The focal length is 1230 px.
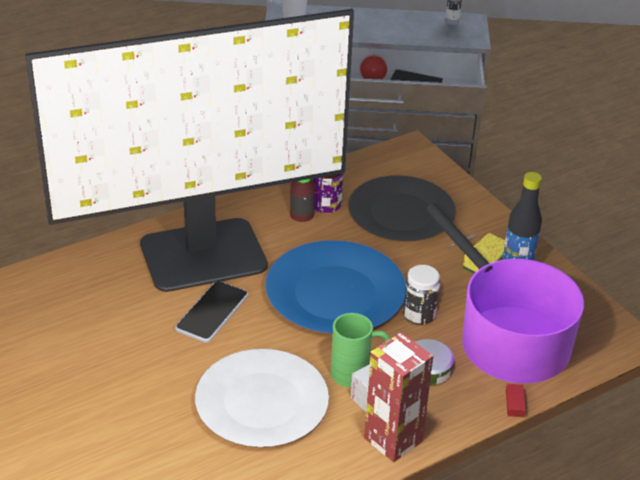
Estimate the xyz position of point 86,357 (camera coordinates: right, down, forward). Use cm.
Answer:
(-40.6, 20.4, 213.3)

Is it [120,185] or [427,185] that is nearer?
[120,185]

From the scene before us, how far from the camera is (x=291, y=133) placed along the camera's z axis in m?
2.239

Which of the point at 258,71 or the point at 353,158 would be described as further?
the point at 353,158

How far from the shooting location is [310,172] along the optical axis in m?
2.311

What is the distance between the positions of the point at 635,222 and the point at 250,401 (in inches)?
83.15

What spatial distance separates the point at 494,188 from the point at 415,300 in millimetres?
1826

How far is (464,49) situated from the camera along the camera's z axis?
3560mm

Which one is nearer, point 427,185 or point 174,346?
point 174,346

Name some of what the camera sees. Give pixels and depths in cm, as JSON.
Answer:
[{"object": "box", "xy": [397, 396], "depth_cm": 188.1}, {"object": "jar", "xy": [421, 295], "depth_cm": 217.3}]

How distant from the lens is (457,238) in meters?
2.222

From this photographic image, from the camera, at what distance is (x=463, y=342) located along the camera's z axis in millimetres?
2180

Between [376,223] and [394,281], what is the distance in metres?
0.188

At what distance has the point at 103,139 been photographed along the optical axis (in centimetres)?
211.4

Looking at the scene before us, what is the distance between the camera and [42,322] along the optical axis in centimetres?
219.8

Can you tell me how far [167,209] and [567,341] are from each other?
6.406ft

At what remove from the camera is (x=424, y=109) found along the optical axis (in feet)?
11.413

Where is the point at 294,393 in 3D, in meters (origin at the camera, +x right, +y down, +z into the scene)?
(-0.043, 0.260, 2.077)
